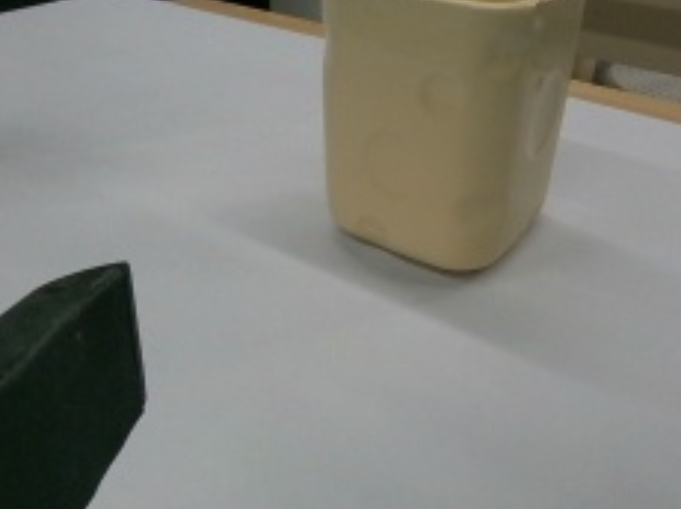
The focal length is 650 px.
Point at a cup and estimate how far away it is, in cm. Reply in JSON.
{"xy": [451, 22], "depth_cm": 20.2}
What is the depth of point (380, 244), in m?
0.269
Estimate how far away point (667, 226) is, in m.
0.300
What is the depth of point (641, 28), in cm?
137.8
